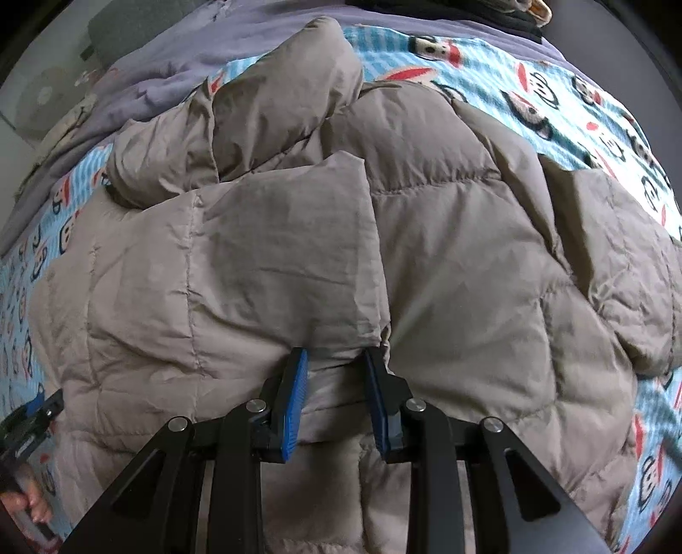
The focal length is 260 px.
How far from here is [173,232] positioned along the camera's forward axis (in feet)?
0.396

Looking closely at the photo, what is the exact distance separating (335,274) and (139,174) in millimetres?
158

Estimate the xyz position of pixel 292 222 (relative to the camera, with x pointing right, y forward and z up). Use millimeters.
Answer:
(-18, 109, 30)

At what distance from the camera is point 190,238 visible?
0.121 m

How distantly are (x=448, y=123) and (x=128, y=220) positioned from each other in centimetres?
22.4

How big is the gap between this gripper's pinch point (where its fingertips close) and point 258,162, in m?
0.125

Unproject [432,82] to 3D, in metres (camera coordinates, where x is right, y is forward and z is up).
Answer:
(0.090, 0.171, 0.192)

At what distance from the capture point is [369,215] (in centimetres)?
10.6

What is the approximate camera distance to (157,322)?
10.7 centimetres

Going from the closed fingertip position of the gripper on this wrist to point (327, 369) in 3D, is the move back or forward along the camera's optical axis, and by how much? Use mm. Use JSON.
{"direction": "back", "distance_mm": 20}

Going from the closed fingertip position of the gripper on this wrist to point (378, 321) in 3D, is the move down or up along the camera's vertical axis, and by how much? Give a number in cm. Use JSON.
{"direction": "up", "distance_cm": 2.4}

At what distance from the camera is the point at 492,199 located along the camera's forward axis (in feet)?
0.366

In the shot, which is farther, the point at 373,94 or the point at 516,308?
the point at 373,94

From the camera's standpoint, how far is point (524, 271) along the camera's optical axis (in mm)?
101

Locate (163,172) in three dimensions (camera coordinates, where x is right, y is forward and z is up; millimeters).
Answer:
(-114, 134, 79)

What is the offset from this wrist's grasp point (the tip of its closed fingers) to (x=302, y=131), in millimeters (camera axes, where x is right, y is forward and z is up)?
(-20, 5, 131)

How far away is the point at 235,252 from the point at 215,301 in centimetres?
2.5

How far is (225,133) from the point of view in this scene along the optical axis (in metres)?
0.130

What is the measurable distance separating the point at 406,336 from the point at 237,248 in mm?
85

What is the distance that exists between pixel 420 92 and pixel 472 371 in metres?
0.166

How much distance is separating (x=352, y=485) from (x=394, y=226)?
11.9 centimetres

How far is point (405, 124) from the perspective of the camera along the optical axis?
0.397ft

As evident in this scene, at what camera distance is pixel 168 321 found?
107 mm

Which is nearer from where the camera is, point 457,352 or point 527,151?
point 457,352
